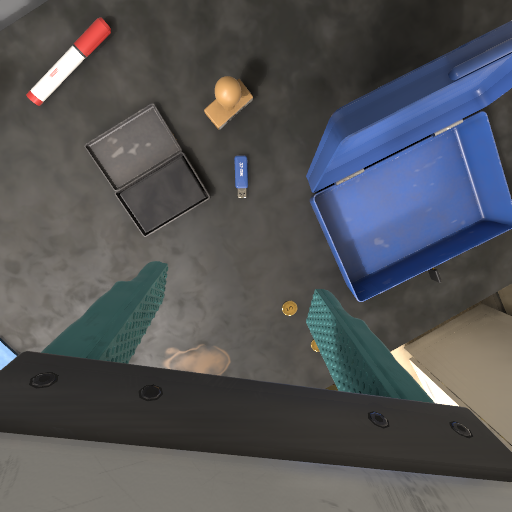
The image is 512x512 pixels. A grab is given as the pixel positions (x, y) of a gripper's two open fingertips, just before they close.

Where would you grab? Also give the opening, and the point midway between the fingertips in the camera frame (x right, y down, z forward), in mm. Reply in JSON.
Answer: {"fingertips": [[222, 174], [259, 179]], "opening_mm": 54, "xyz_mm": [-22, -113, 433]}

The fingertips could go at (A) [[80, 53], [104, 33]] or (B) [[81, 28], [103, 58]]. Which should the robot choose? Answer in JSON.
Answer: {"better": "B", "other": "too_narrow"}

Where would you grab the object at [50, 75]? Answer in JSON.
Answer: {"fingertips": [[60, 52], [83, 76]]}

